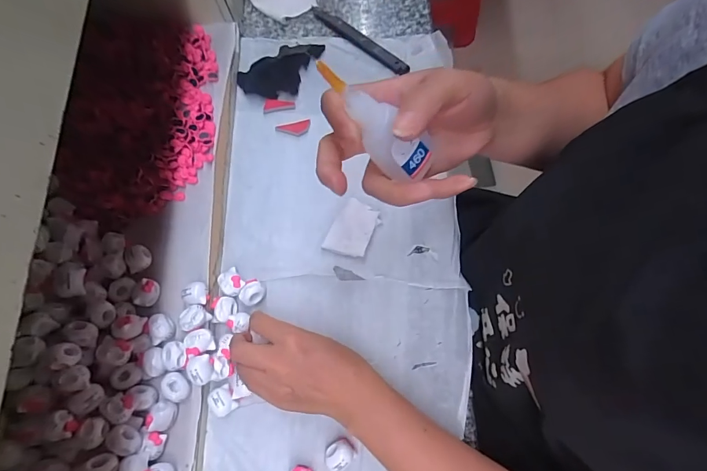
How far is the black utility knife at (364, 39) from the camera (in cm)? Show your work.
Edge pixels: (312, 8), (407, 73)
Physical span across the view ≈ 13.4 cm
Span in the image = √((407 − 312)² + (73 − 8)²) = 115 px
Focal length ≈ 380 px
Distance = focal length × physical span / span in the image = 380 × 13.4 / 115 = 44.3 cm
